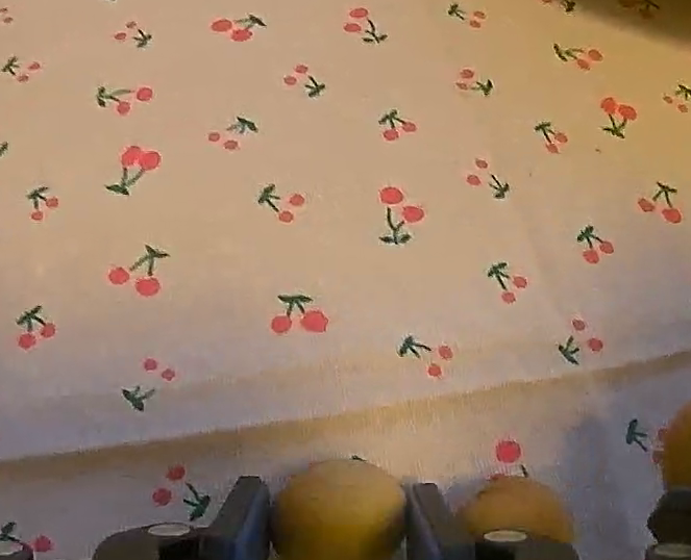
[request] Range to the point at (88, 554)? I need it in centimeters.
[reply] 16.0 centimeters.
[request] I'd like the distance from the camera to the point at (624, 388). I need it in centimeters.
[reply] 19.0 centimeters.
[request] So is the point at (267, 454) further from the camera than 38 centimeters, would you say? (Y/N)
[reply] N.
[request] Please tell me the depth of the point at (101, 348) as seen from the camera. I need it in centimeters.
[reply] 18.7 centimeters.
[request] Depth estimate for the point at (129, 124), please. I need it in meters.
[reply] 0.226 meters.
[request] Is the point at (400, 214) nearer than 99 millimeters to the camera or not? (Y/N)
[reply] N.
